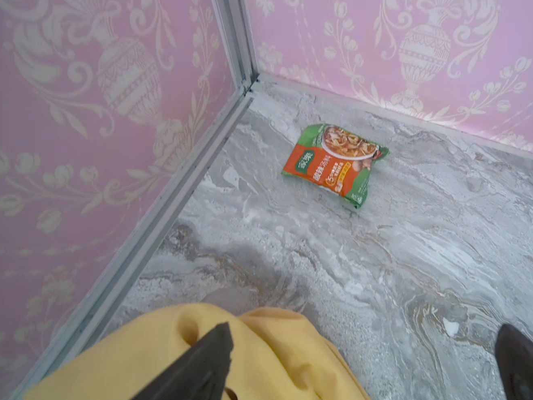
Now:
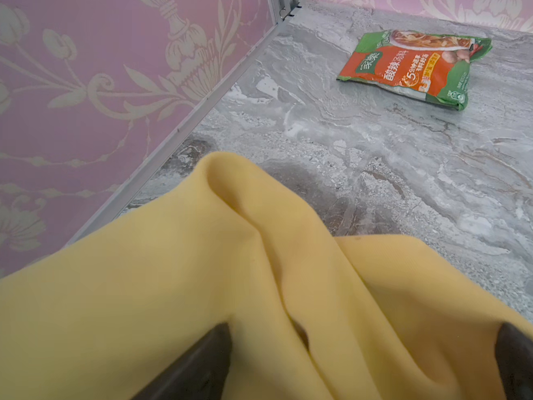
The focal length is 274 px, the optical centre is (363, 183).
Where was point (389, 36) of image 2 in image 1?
[322, 135]
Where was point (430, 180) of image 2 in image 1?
[333, 257]
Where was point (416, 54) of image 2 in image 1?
[335, 162]
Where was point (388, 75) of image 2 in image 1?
[315, 177]
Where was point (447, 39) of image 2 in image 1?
[358, 149]
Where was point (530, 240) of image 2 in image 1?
[382, 297]
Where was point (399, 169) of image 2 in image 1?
[315, 249]
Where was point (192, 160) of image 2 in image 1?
[179, 242]
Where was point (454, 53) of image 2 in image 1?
[360, 162]
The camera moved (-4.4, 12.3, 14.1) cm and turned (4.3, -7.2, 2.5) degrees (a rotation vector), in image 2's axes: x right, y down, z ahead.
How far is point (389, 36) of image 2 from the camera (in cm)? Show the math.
Same point in image 1: (322, 135)
Lens distortion: small, but non-square pixels can throw off triangulation
Depth: about 32.1 cm
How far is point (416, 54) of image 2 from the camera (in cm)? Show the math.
Same point in image 1: (335, 162)
Lens distortion: small, but non-square pixels can throw off triangulation
Depth: about 27.6 cm
